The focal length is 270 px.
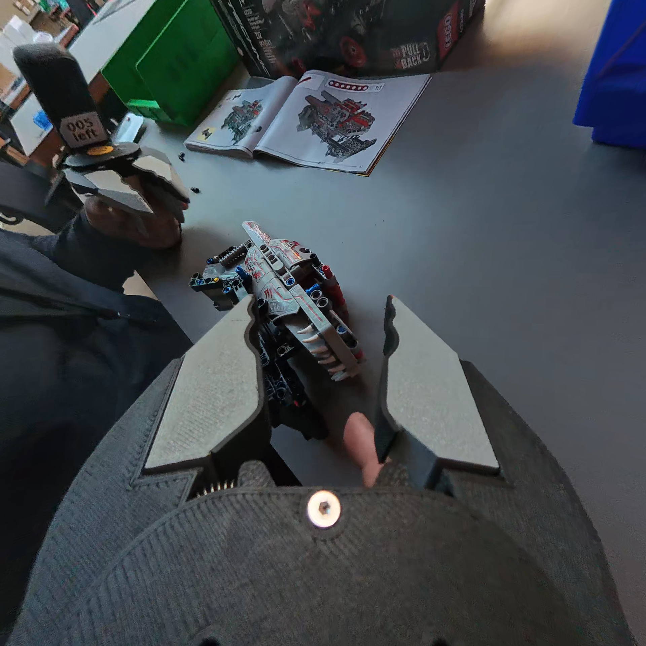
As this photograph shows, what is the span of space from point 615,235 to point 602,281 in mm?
32

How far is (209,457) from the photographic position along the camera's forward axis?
2.43 inches

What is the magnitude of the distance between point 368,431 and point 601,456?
0.12 meters

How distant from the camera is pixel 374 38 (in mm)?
280

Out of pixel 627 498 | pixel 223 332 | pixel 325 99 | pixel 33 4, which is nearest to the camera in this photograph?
pixel 223 332

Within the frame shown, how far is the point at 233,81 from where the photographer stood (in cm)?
48.9

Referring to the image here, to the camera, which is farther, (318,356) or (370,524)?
(318,356)

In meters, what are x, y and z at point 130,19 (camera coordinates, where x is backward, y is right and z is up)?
(-0.783, -0.556, 0.878)

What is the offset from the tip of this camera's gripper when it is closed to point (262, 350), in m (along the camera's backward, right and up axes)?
(-0.017, -0.037, -0.031)

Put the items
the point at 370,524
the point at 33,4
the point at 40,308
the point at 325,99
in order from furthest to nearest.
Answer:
the point at 33,4, the point at 325,99, the point at 40,308, the point at 370,524

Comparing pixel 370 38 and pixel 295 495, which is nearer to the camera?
pixel 295 495

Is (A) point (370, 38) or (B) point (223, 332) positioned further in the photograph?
(A) point (370, 38)

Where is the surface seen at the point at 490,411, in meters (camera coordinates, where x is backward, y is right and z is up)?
(-0.073, 0.045, -0.024)

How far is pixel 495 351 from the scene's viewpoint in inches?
6.67

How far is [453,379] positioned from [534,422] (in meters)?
0.11

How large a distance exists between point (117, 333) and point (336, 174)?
30.7cm

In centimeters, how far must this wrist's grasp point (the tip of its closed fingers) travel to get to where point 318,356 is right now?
3.4

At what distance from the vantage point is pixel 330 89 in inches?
13.11

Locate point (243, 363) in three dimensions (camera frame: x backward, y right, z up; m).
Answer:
(-0.089, -0.026, -0.013)

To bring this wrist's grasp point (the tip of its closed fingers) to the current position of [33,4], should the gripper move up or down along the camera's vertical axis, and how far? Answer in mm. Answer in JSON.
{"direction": "up", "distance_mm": 5740}

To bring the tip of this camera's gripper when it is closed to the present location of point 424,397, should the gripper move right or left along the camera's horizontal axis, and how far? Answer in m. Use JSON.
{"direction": "right", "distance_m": 0.029}

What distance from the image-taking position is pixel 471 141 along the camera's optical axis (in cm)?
23.0

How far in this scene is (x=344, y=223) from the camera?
0.26m

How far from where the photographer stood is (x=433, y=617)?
1.51 inches

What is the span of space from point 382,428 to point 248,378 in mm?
42

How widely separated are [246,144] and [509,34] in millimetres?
302

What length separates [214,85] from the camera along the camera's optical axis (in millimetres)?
500
